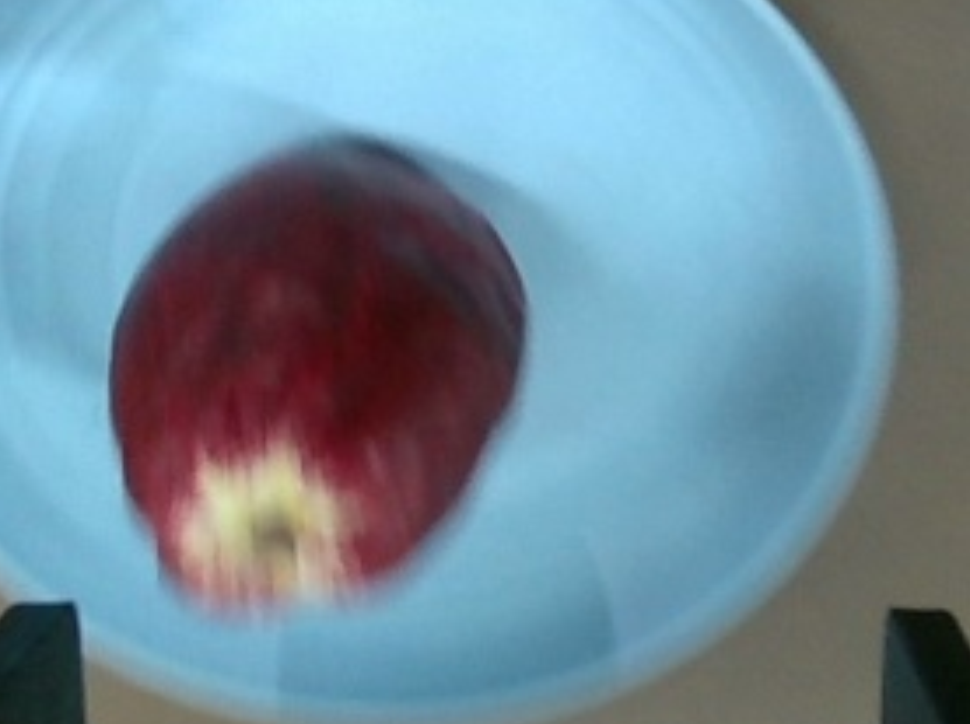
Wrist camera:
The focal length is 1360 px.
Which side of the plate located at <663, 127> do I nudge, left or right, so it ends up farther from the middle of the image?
left
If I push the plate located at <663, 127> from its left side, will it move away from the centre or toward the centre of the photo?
away from the centre
